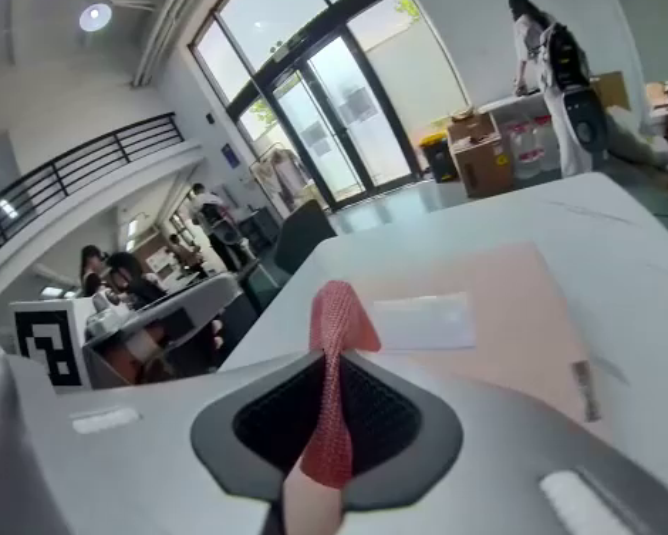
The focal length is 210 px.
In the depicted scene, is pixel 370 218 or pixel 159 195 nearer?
pixel 370 218

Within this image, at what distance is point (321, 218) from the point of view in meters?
1.192

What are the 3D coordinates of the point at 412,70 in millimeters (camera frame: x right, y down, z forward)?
(945, -2311, 1866)

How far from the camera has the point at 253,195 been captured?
12.776ft

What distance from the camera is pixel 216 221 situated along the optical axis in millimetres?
3403

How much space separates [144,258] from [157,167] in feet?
10.611

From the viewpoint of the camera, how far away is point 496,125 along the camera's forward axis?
141.5 cm

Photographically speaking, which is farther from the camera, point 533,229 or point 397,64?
point 397,64

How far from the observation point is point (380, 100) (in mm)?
2256

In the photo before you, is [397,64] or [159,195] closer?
[397,64]

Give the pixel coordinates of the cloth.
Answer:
(336, 342)

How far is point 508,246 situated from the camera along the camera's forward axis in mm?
243

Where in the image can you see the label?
(427,323)

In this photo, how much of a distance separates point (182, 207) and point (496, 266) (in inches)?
289.24

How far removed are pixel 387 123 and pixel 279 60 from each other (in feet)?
6.100

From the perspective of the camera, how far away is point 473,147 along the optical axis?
1502 millimetres

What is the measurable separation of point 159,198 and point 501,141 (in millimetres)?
7237

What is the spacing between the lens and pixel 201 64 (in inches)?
100.85

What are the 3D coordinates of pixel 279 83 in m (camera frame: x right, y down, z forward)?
(-0.845, -2.773, 2.549)
